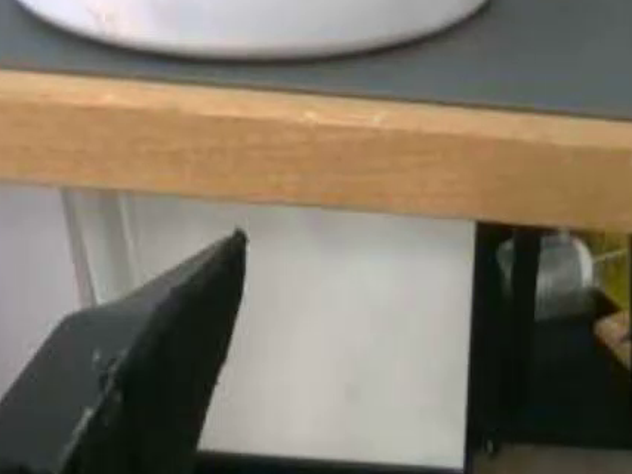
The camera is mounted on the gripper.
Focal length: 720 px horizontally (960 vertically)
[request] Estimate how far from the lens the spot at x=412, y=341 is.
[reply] 1.083 meters
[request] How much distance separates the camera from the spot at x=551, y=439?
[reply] 1.136 meters
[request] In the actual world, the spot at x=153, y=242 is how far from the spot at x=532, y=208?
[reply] 0.900 meters
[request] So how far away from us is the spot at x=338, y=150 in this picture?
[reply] 0.228 meters
